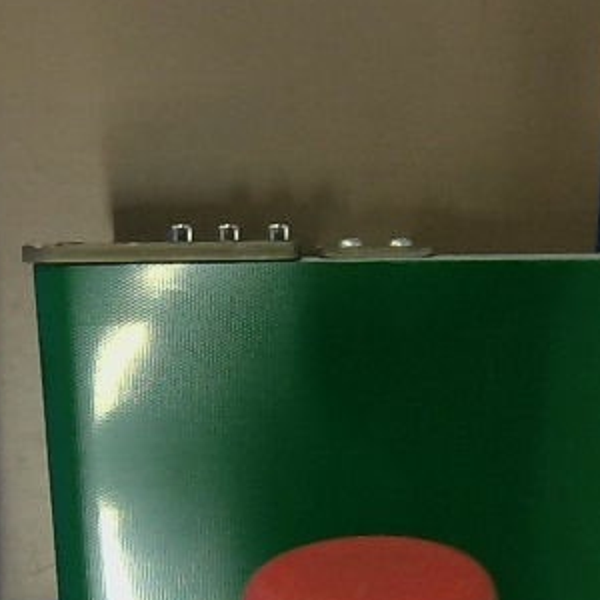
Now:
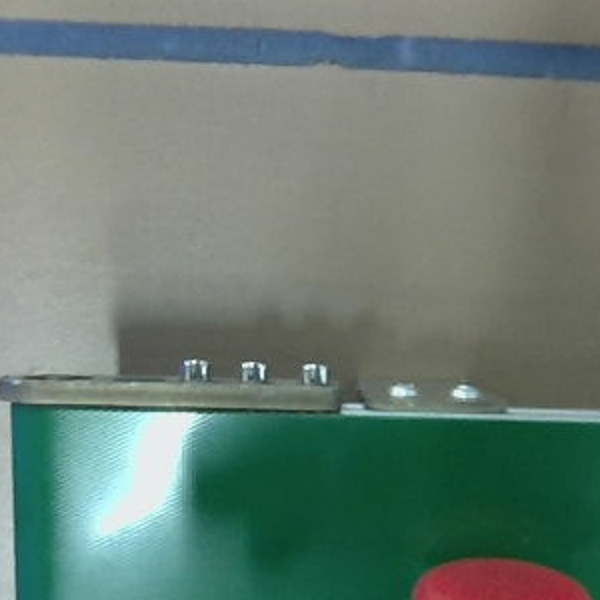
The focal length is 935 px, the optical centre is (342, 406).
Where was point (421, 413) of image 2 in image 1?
[364, 258]
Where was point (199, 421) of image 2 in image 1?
[187, 271]
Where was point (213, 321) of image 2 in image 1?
[193, 200]
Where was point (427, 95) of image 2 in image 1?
out of view
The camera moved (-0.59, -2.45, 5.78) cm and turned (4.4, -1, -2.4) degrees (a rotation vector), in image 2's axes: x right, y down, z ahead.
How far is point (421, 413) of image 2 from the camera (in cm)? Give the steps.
In image 1: (364, 258)
Lens distortion: small
Corrected for the turn = (364, 258) rotated by (-4.4, 1, 2.4) degrees = (385, 332)
Shift in y = 332 − 413 = -81 px
Pixels from centre = 332 − 406 = -74 px
Depth = (focal length × move down − pixels from centre × move ahead) ÷ shift = (935 × (-2.45) − (-74) × 5.78) ÷ (-81) = (-2290.75 − (-427.72)) ÷ (-81) = -1863.03 ÷ (-81) = 23.0 cm
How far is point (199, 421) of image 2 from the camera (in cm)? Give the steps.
In image 1: (187, 271)
Lens distortion: small
Corrected for the turn = (187, 271) rotated by (-4.4, 1, 2.4) degrees = (209, 338)
Shift in y = 338 − 421 = -83 px
Pixels from centre = 338 − 406 = -68 px
Depth = (focal length × move down − pixels from centre × move ahead) ÷ shift = (935 × (-2.45) − (-68) × 5.78) ÷ (-83) = (-2290.75 − (-393.04)) ÷ (-83) = -1897.71 ÷ (-83) = 22.9 cm
